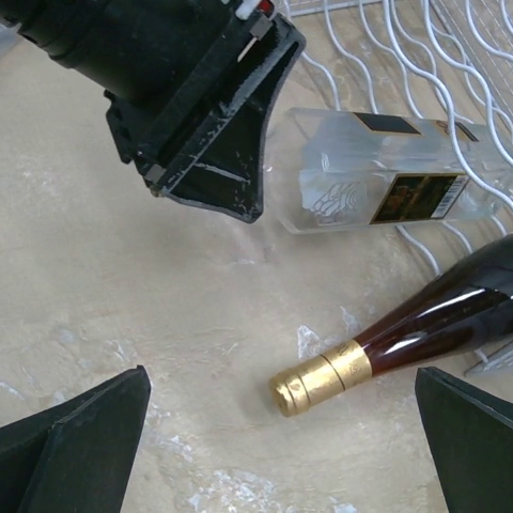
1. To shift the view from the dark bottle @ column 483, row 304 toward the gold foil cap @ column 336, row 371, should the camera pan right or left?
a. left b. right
a.
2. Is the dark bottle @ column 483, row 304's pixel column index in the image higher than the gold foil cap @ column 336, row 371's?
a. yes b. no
a.
